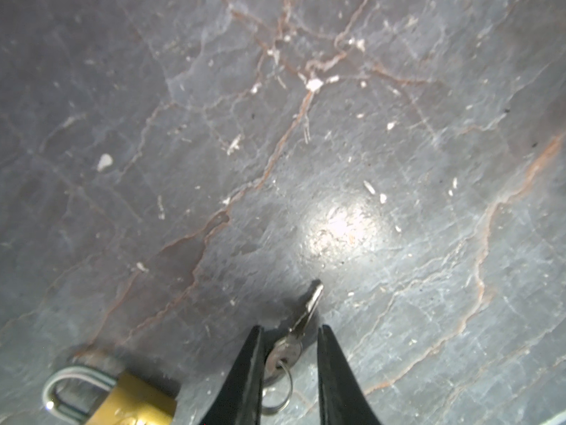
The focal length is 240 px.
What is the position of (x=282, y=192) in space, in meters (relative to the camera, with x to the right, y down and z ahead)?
(0.000, -0.007, 0.086)

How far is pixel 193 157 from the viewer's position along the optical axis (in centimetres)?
7.9

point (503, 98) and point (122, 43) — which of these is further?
point (503, 98)

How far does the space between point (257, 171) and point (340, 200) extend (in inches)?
1.30

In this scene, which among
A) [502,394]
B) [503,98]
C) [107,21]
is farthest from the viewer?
[502,394]

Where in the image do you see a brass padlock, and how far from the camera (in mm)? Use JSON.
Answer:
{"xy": [129, 399], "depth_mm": 87}

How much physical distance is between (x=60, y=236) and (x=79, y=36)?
0.188 ft

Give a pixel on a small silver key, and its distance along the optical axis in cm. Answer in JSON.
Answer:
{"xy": [310, 302], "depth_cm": 9.8}

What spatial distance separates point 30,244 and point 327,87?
10.9 cm

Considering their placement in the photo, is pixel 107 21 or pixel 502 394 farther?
pixel 502 394

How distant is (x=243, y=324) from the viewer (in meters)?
0.096

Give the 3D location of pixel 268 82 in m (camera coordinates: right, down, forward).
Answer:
(-0.005, -0.040, 0.077)

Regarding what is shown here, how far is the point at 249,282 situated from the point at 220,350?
0.098 ft

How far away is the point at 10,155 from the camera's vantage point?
72 mm

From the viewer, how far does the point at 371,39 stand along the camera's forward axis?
78 mm

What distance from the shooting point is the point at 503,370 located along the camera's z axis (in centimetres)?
12.5

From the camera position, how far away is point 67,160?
75 mm

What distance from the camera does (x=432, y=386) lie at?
0.119 meters

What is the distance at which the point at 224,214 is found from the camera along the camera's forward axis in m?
0.085
